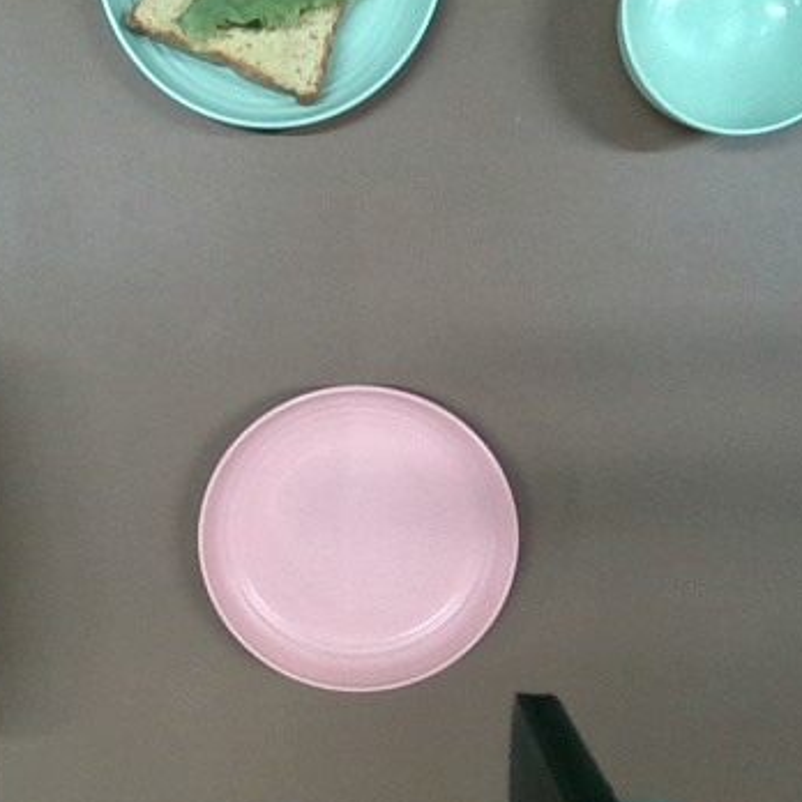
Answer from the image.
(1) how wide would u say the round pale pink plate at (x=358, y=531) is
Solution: From the image, the width of the round pale pink plate at (x=358, y=531) is estimated at 200 millimetres.
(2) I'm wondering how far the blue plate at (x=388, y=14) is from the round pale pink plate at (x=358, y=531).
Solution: The straight-line distance between the round pale pink plate at (x=358, y=531) and the blue plate at (x=388, y=14) is 313 millimetres.
